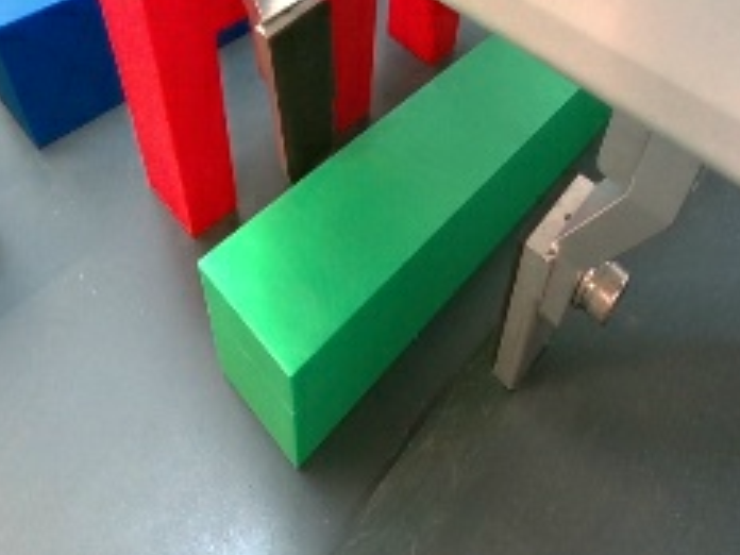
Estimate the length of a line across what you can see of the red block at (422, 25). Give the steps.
Actual span: about 3.5 cm
Opposite edges: (389, 4), (454, 45)
Apparent span = sqrt((454 - 389)^2 + (45 - 4)^2) = 77 px
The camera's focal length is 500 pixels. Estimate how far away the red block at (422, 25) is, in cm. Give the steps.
Distance = focal length * actual span / apparent span = 500 * 3.5 / 77 = 22.7 cm
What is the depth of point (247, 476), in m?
0.14
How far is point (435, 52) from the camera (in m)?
0.24
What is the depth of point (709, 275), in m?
0.12
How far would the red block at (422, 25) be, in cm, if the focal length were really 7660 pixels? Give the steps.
Distance = focal length * actual span / apparent span = 7660 * 3.5 / 77 = 348.2 cm
